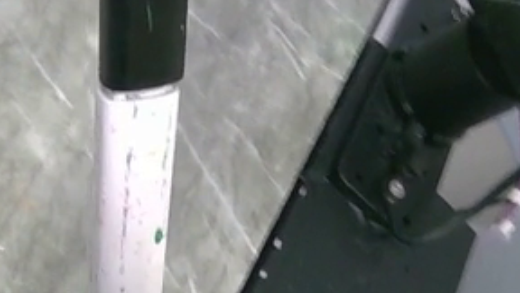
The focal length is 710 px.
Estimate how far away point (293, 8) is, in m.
0.43
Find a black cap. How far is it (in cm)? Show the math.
Position in the image: (143, 20)
Opposite edges: (100, 22), (185, 22)
Apparent span = 185 - 100 = 85 px
Actual span: about 1.2 cm
Depth = focal length * actual span / apparent span = 710 * 1.2 / 85 = 10.0 cm
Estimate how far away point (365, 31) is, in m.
0.45
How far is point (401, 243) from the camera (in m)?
0.41
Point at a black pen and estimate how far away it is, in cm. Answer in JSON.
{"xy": [132, 205], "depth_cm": 11.4}
